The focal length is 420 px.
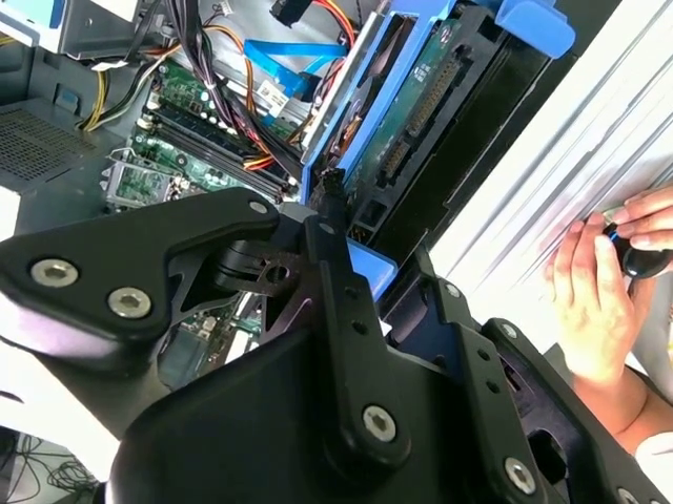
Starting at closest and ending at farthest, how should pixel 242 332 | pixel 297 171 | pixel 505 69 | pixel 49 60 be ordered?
pixel 505 69 → pixel 297 171 → pixel 49 60 → pixel 242 332

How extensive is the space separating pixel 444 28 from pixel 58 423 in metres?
0.131

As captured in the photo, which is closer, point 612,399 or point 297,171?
point 297,171

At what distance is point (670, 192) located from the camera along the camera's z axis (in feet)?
1.236

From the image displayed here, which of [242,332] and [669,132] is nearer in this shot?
[669,132]

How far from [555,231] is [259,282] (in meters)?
0.425

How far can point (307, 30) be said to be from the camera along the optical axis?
1.205 feet

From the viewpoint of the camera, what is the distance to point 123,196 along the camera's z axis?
42.6 cm

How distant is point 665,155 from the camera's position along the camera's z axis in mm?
403

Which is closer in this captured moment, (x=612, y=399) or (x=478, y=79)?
(x=478, y=79)

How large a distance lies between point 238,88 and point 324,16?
101mm

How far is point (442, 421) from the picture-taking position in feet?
0.259

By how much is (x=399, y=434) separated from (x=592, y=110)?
42.8 centimetres

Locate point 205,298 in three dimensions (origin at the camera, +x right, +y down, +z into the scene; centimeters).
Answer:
(-3.2, 1.2, 10.4)

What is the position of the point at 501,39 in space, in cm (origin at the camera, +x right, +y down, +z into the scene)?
(4.5, -5.7, 11.2)

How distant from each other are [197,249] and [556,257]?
1.462 ft

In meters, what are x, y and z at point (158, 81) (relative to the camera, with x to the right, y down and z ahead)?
(-0.160, -0.153, 0.375)

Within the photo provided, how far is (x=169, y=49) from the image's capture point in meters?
0.344

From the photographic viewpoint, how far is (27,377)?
6.2 centimetres

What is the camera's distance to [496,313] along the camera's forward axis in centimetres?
50.1

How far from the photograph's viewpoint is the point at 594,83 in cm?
37.5

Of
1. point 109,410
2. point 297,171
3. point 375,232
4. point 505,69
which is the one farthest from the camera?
point 297,171

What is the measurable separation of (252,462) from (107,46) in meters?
0.310
